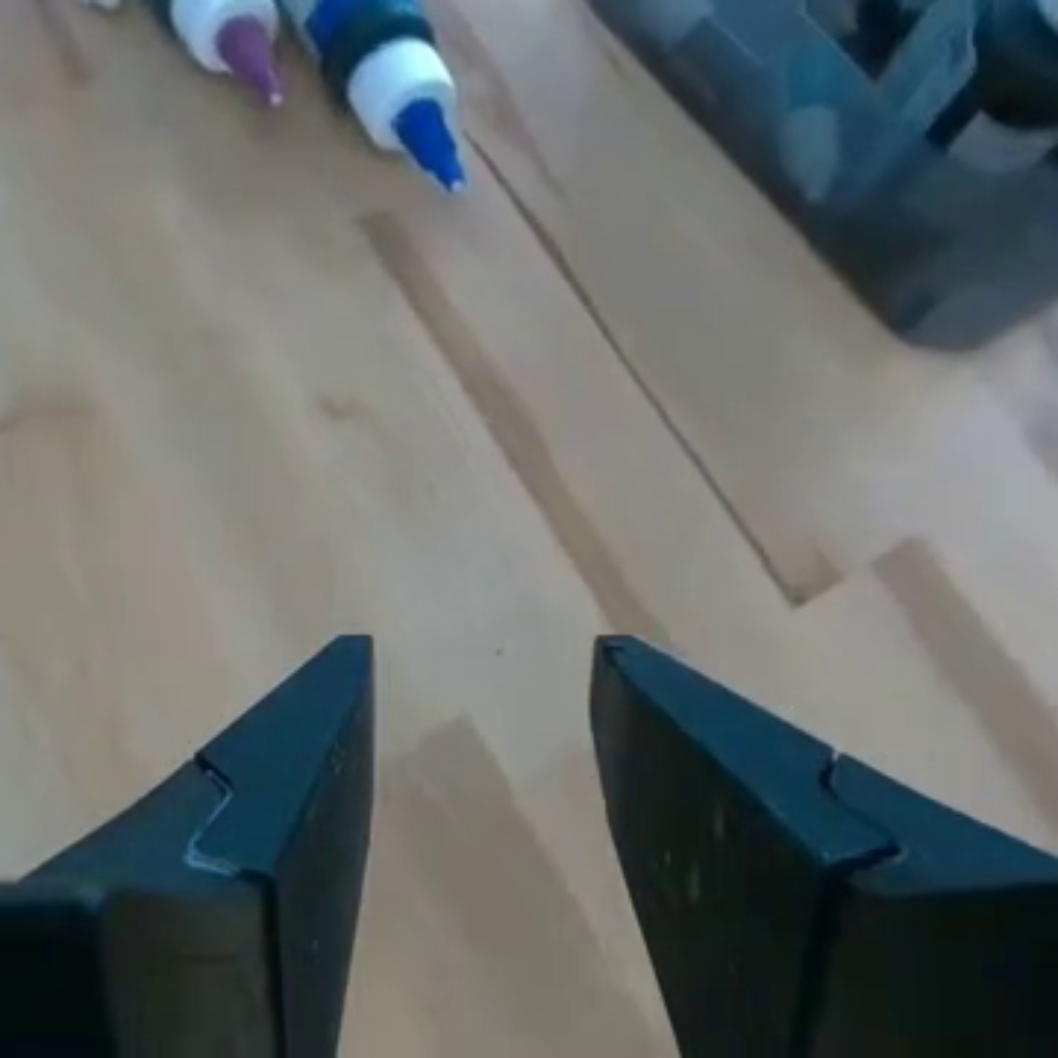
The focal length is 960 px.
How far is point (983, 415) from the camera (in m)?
0.270
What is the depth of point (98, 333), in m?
0.263
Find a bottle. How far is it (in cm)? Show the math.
Pixel: (362, 48)
Edge pixels: (351, 107), (440, 56)
Span in the image = sqrt((440 - 351)**2 + (107 - 56)**2) = 103 px
Real span ~ 2.8 cm
Distance from the camera = focal length * real span / span in the image = 960 * 2.8 / 103 = 26.1 cm
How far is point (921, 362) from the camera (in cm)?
27.4
